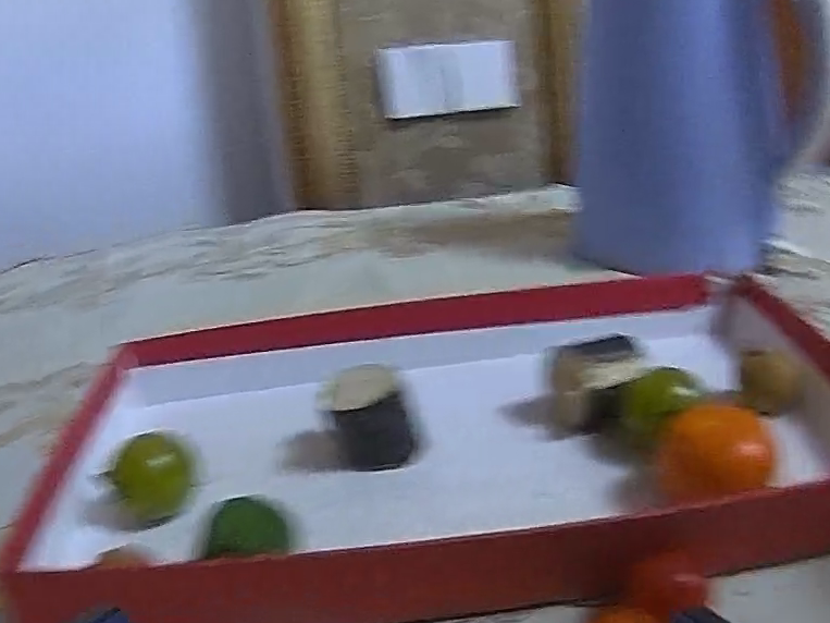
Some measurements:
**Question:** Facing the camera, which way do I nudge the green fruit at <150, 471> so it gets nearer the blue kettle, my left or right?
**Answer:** left

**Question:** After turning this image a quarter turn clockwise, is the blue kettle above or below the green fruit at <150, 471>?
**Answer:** below

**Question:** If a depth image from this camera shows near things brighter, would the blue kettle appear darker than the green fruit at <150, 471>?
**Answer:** yes

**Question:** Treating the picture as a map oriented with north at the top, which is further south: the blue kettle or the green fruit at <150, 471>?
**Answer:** the green fruit

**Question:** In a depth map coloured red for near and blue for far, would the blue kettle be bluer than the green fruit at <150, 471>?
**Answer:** yes

